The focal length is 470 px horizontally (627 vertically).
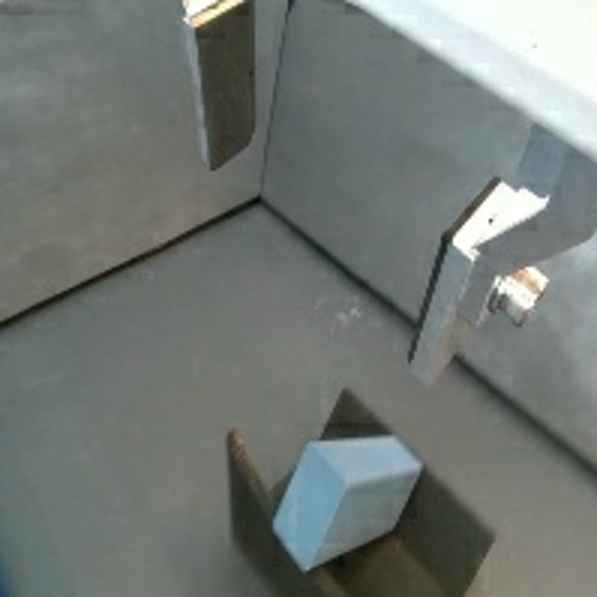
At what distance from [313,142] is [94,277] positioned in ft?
0.85

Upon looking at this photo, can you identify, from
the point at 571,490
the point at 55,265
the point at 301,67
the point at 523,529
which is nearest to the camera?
the point at 523,529

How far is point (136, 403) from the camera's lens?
36.3cm

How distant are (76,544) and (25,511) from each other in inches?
1.67

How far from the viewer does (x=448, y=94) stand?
0.47m

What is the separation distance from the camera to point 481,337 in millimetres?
403

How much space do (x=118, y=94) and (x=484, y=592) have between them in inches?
18.12

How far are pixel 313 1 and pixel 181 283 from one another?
32.0 centimetres

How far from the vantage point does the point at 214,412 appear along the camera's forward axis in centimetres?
36.3

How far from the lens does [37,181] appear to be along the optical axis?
429mm

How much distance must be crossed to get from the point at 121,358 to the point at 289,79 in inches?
13.03

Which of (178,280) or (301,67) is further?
(301,67)

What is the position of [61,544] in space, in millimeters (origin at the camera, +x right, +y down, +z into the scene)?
(-150, 117, 286)

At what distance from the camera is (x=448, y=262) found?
10.8 cm

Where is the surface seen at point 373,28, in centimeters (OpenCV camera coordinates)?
(8.3, -22.5, 53.4)

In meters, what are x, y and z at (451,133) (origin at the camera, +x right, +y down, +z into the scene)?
(0.146, -0.118, 0.458)

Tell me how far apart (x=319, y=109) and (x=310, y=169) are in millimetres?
56

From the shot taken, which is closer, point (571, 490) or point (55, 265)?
point (571, 490)

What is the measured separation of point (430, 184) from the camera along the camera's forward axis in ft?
1.50

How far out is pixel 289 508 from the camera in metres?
0.23

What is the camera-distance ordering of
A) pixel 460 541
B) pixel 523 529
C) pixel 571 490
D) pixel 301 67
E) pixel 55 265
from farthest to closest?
pixel 301 67, pixel 55 265, pixel 571 490, pixel 523 529, pixel 460 541

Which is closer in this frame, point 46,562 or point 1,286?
point 46,562

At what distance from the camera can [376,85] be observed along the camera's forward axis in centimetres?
51.4
